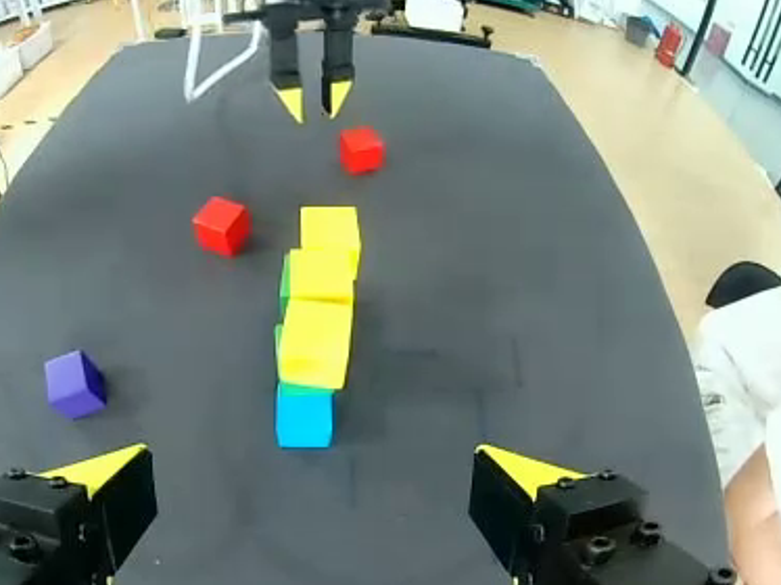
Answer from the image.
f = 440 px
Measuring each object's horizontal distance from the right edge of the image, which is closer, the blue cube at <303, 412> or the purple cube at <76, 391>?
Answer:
the blue cube
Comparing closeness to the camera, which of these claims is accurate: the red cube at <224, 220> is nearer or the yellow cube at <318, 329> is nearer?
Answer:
the yellow cube is nearer
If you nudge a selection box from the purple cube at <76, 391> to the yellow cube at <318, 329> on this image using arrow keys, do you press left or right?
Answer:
right
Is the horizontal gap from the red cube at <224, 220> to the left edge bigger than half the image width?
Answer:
no
